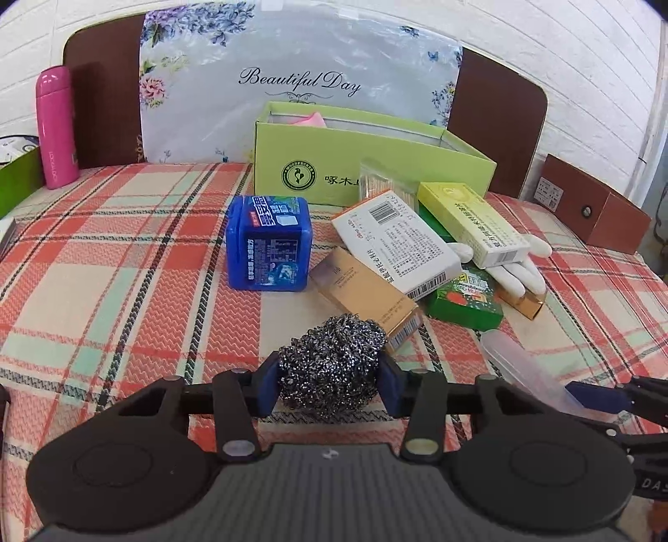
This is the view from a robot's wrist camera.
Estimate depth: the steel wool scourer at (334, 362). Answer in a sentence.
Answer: The steel wool scourer at (334, 362) has a depth from the camera of 130 mm.
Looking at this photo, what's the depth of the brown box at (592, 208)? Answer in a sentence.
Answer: Seen from the camera, the brown box at (592, 208) lies at a depth of 391 mm.
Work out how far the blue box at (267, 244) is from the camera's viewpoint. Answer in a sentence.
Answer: As far as I can tell, the blue box at (267, 244) is 196 mm from the camera.
